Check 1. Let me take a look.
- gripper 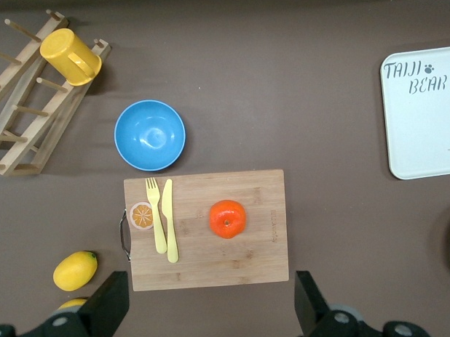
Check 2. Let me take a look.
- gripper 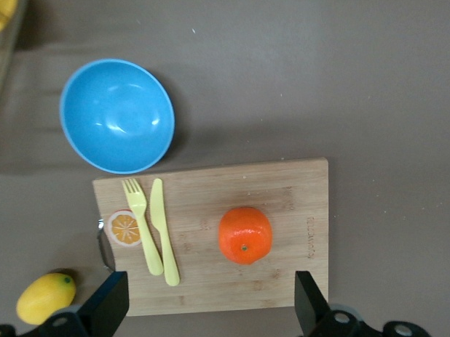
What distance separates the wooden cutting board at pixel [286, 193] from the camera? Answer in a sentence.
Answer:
Seen from the camera, the wooden cutting board at pixel [286, 193] lies at a depth of 394 millimetres.
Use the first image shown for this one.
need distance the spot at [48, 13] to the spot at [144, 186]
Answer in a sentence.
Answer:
Measured in 3D, the distance from the spot at [48, 13] to the spot at [144, 186] is 385 millimetres.
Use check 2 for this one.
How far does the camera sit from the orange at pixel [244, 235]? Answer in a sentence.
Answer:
The distance from the camera to the orange at pixel [244, 235] is 350 millimetres.
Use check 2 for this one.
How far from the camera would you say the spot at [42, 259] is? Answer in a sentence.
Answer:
The spot at [42, 259] has a depth from the camera of 453 millimetres.
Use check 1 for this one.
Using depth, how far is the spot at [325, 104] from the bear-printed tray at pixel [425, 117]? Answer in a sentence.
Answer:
A string stretched from the spot at [325, 104] to the bear-printed tray at pixel [425, 117] would measure 217 millimetres.
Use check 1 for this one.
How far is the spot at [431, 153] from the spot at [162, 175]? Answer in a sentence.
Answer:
The spot at [431, 153] and the spot at [162, 175] sit about 577 millimetres from each other.
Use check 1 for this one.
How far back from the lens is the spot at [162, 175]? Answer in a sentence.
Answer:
From the lens, the spot at [162, 175] is about 594 millimetres away.
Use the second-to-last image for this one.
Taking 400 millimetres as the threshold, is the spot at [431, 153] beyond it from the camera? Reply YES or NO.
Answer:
YES
